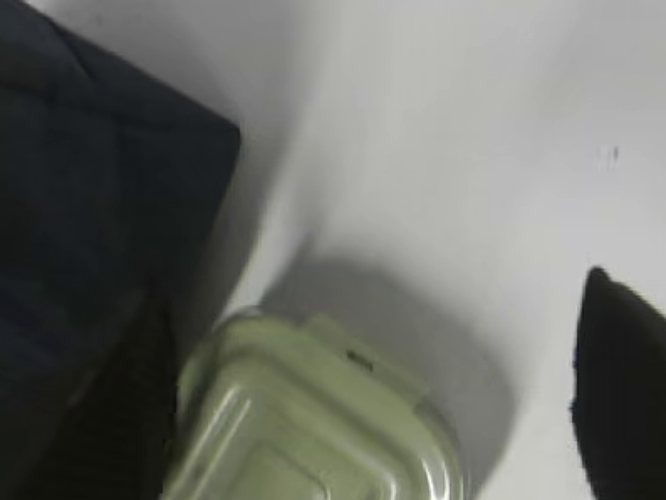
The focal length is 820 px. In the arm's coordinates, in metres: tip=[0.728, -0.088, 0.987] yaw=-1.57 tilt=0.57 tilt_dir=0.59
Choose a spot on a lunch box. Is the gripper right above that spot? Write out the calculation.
Lunch box: pixel (294, 482)
Going straight down, the gripper lands at: (539, 256)
Offset right in the image ~ -0.069 m
Offset up in the image ~ -0.067 m
Image right, in the arm's axes = (cos(yaw), sin(yaw)) = (cos(-1.57), sin(-1.57)) = (0.001, -1.000)
Image up, in the arm's axes = (-sin(yaw), cos(yaw)) = (1.000, 0.001)
Move = offset right * image right + offset up * image up = -0.069 * (0.001, -1.000) + (-0.067) * (1.000, 0.001) = (-0.067, 0.069) m
Goal = tip + move = (0.728, -0.088) + (-0.067, 0.069) = (0.661, -0.019) m
Distance to move = sqrt((-0.067)**2 + 0.069**2) = 0.096 m
Lined up (within 0.02 m)? 0.096 >= 0.02, so no
